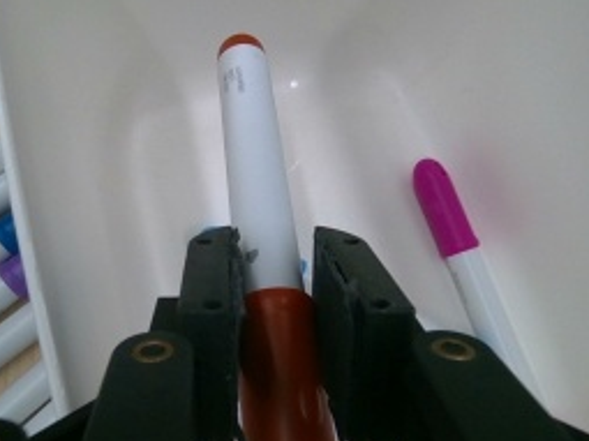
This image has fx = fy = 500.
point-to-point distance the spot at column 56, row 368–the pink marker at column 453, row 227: 20.6 centimetres
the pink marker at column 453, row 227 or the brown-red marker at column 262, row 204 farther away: the pink marker
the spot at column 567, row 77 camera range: 19.2 centimetres
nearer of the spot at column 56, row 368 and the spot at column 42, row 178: the spot at column 56, row 368
